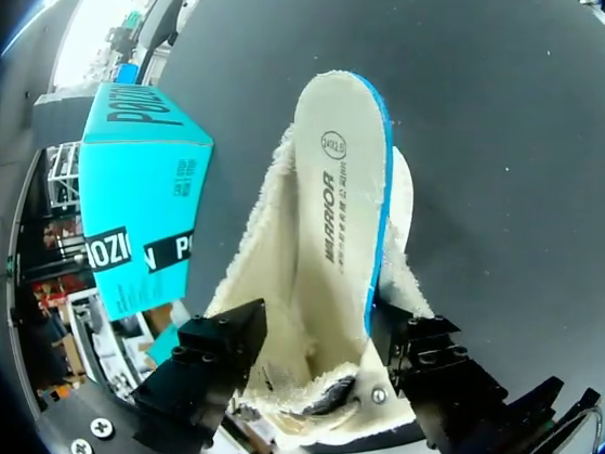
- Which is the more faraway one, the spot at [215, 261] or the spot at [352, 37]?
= spot at [215, 261]
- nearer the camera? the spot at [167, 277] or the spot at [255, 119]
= spot at [255, 119]
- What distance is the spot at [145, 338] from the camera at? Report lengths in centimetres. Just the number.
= 141.4
